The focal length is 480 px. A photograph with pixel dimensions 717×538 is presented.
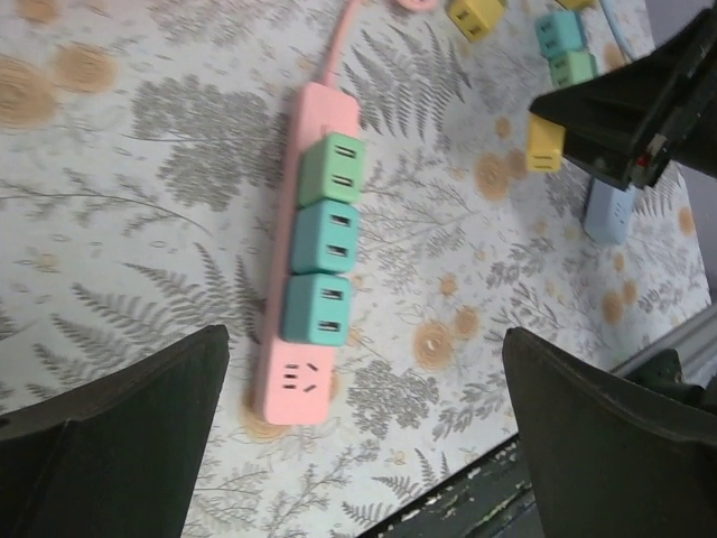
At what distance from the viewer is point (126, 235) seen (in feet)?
0.96

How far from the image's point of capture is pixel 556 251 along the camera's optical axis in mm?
491

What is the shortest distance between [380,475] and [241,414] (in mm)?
122

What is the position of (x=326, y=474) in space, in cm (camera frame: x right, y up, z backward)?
(-2.3, -14.6, -34.1)

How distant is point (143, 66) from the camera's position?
305 mm

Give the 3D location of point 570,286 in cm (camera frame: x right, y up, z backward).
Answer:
(22.4, -1.8, -49.8)

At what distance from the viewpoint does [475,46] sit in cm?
45.8

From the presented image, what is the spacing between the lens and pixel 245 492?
0.31 meters

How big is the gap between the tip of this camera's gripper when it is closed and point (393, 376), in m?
0.24

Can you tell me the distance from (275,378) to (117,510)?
0.707ft

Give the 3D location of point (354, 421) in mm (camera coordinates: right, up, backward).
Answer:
(-3, -114, -357)

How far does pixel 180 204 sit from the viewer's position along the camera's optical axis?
1.013 ft

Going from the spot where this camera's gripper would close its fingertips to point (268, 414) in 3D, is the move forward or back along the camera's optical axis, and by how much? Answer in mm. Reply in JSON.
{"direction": "forward", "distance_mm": 148}

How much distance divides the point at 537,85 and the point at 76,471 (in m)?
0.53

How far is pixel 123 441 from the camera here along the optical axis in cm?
8.9

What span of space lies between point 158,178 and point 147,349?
0.10 m

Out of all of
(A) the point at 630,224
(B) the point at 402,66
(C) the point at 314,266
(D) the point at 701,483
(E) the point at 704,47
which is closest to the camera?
(D) the point at 701,483

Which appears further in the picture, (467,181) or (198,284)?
(467,181)

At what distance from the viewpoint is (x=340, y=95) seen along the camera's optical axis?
0.34 m

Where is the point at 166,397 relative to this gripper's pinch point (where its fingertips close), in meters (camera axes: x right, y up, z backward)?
(-0.045, -0.008, 0.042)

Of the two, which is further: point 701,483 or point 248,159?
point 248,159

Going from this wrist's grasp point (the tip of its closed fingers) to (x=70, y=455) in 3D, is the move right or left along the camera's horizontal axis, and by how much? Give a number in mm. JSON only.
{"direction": "left", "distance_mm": 46}

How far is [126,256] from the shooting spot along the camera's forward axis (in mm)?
290

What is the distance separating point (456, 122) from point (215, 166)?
8.88 inches

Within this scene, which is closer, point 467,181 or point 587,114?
point 587,114

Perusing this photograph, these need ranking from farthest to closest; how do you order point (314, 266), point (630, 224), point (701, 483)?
point (630, 224)
point (314, 266)
point (701, 483)

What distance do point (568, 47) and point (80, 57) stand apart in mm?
446
